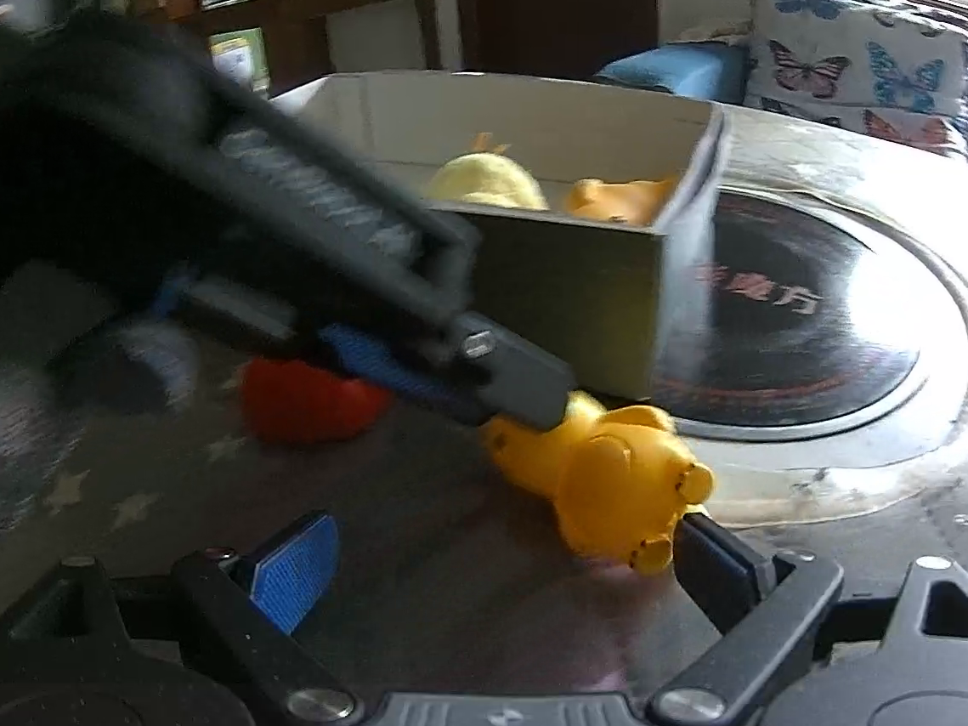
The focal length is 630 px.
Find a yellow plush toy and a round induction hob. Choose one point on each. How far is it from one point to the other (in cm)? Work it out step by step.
Yellow plush toy: pixel (620, 479), depth ≈ 16.0 cm
Round induction hob: pixel (800, 337), depth ≈ 26.6 cm
Difference in the image plane ≈ 11.3 cm
Depth difference = 26.6 − 16.0 = 10.6 cm
Straight-line distance = √(difference in the image plane² + depth difference²) = √(11.3² + 10.6²) = 15.5 cm
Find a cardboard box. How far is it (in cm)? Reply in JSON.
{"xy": [578, 287], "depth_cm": 21.3}
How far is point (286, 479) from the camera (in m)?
0.214
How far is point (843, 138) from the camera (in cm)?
49.4
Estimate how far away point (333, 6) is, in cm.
194.6
